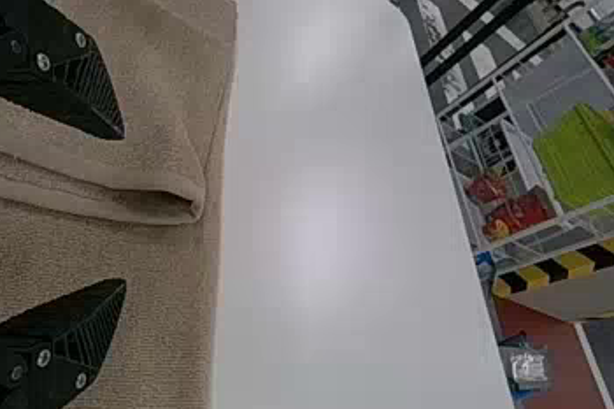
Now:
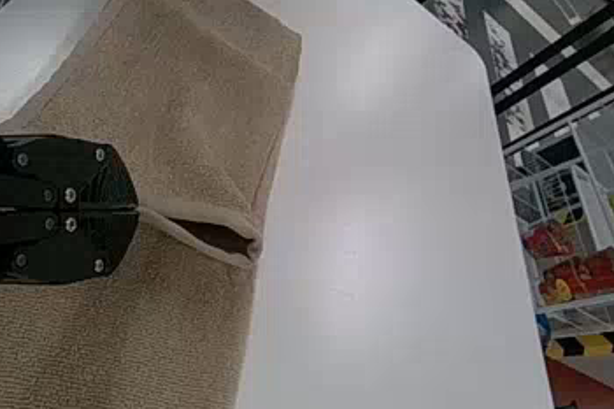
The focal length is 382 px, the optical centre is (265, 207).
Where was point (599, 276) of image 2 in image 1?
[529, 212]
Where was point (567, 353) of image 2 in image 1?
[514, 291]
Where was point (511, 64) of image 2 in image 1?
[443, 36]
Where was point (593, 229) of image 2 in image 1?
[523, 173]
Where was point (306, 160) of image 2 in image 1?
[257, 98]
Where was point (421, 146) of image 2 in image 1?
[357, 88]
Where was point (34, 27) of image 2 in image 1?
out of view
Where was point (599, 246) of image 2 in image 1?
[528, 187]
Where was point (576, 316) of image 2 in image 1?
[515, 250]
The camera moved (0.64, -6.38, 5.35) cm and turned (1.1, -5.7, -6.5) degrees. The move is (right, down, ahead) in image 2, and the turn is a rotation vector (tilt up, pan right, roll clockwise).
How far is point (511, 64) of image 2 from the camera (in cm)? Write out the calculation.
Same point in image 1: (443, 36)
Lens distortion: small
Corrected for the turn = (443, 36) rotated by (-1.1, 5.7, 6.5) degrees = (509, 60)
Parallax in y = 60 − 64 = -4 px, too small to triangulate
Depth by eye ≈ 351.3 cm
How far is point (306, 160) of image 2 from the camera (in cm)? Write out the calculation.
Same point in image 1: (257, 98)
Lens distortion: small
Corrected for the turn = (257, 98) rotated by (-1.1, 5.7, 6.5) degrees = (307, 107)
Parallax in y = 107 − 160 = -53 px
Pixels from centre = 107 − 207 = -100 px
Depth = (focal length × move down − pixels from centre × move ahead) / parallax = (382 × (-6.38) − (-100) × 5.35) / (-53) = (-2437.16 − (-535)) / (-53) = -1902.16 / (-53) = 35.9 cm
